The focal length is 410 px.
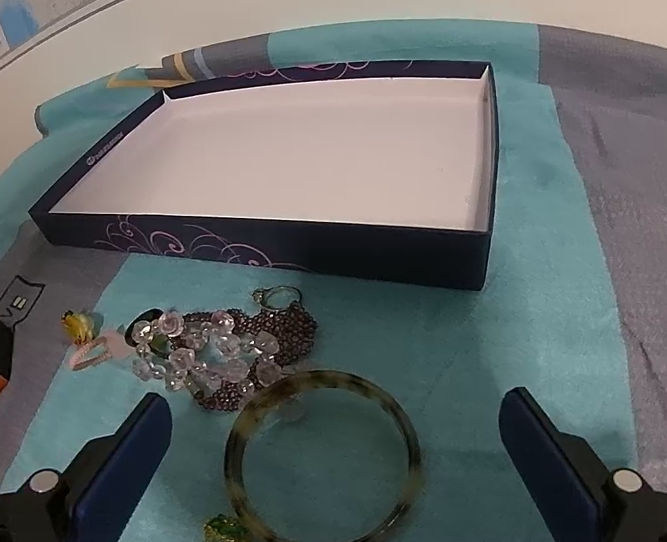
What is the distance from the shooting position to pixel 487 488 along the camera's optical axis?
4.25 inches

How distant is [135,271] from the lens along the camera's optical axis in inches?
8.44

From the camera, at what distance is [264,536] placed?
4.04 inches

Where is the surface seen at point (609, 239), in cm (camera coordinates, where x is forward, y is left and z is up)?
(16.5, -13.2, 1.6)

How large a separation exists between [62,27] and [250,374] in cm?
57.1

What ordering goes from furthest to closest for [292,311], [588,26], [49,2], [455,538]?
[49,2]
[588,26]
[292,311]
[455,538]

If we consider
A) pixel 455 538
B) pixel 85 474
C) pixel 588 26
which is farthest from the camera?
pixel 588 26

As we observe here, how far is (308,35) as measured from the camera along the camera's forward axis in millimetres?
351

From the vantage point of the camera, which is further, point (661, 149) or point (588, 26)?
point (588, 26)

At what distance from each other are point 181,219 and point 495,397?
0.16 meters

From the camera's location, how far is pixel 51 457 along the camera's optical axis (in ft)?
0.46

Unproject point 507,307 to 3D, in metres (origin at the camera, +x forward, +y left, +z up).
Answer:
(0.153, -0.069, -0.014)

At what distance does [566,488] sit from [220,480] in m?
0.11

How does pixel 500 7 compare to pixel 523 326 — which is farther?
pixel 500 7

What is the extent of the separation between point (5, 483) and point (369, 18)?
1.443 ft

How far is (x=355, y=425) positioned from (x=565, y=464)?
0.08 meters

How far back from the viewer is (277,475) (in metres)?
0.12

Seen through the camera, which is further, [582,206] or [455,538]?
[582,206]

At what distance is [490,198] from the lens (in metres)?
0.15

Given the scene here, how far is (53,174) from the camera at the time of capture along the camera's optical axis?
1.185 feet

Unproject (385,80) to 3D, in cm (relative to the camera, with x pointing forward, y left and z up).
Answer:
(28.6, -3.9, 14.5)

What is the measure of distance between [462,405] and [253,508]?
0.256 feet

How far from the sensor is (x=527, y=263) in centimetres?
16.6
